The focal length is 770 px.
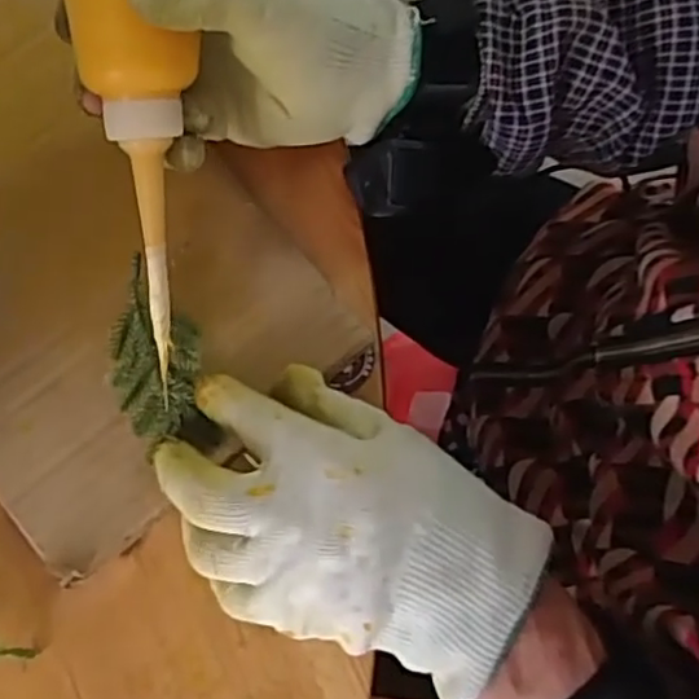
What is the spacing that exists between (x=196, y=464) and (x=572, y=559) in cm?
23.5

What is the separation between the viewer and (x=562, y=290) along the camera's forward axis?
1.547ft

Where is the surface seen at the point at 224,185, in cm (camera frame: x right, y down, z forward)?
(-5.7, -7.5, 34.4)

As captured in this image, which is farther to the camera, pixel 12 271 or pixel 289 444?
pixel 12 271

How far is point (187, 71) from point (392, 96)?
8.8cm

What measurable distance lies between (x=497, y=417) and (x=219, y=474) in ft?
0.805

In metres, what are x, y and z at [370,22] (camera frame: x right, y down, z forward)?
(0.008, -0.131, 0.302)

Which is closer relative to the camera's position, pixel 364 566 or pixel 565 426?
pixel 364 566

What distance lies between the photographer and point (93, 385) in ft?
1.086

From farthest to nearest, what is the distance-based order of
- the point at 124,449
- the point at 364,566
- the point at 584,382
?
the point at 584,382
the point at 124,449
the point at 364,566

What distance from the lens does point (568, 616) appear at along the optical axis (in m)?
0.283

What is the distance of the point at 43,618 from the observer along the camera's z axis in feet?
1.056

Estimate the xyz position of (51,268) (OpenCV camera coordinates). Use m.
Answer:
(-0.138, -0.037, 0.342)

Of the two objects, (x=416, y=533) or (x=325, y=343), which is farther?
(x=325, y=343)

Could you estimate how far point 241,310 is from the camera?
33.8 centimetres

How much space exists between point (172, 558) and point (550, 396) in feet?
0.835

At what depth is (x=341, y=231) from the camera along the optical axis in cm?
35.2

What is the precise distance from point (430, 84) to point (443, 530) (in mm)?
182

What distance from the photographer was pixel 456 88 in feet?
1.104

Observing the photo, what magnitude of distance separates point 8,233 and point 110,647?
0.614ft

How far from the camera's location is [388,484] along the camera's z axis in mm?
275

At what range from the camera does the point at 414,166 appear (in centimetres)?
33.9

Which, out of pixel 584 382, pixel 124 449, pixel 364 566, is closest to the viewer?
pixel 364 566
